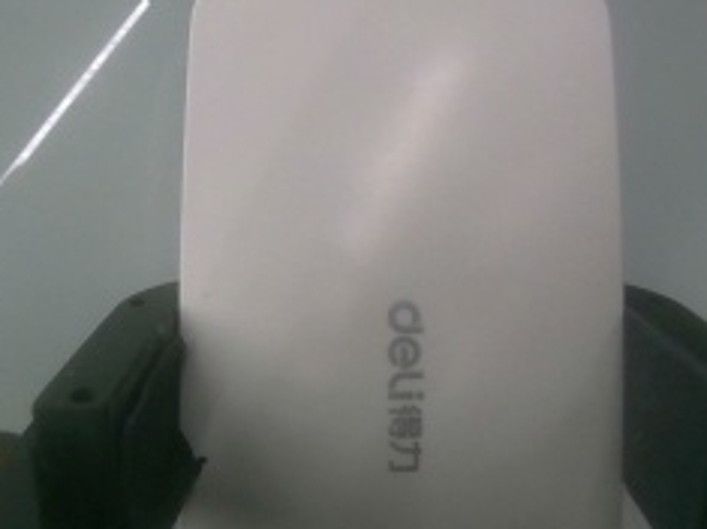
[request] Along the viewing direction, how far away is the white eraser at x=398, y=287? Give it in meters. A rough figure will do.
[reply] 0.08m
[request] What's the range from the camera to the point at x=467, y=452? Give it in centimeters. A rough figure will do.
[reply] 8cm
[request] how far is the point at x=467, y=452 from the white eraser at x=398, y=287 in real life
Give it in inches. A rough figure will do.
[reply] 1in
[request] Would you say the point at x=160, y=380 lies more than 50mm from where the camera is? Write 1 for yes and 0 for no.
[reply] 1
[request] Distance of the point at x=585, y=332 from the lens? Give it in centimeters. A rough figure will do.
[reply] 9cm
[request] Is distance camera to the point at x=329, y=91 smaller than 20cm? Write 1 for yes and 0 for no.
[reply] 1
